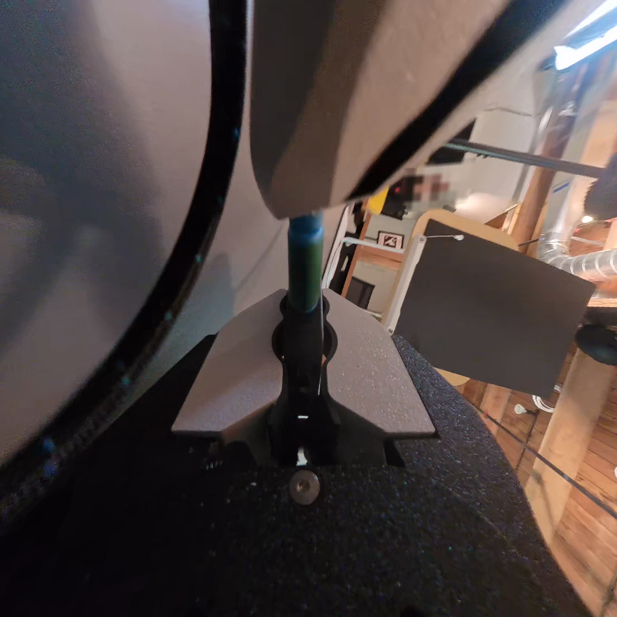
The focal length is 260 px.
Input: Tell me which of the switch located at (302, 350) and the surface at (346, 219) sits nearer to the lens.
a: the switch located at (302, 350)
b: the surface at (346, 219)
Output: a
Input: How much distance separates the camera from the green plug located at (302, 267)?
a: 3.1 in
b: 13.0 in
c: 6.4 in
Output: a
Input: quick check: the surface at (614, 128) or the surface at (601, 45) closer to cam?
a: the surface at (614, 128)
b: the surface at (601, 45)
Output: b
